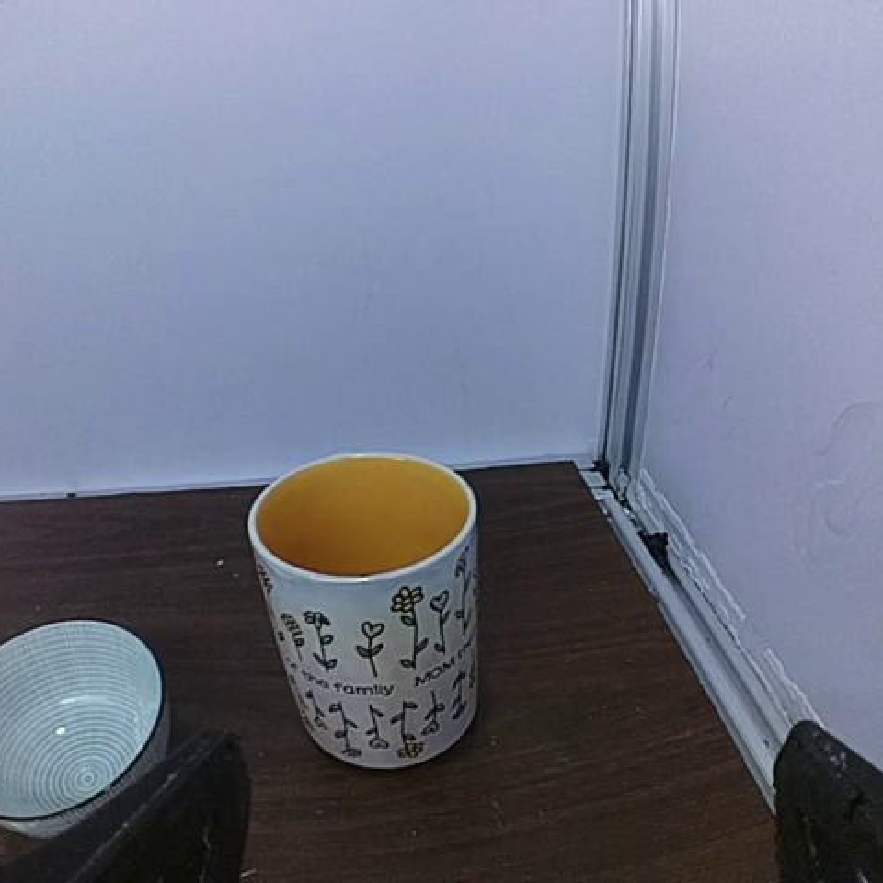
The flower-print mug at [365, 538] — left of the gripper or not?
Yes.
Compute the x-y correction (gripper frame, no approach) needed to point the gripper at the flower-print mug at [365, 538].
0.062 m to the left / 0.064 m down.
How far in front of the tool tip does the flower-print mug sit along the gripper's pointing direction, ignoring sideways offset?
Around 0.171 m.
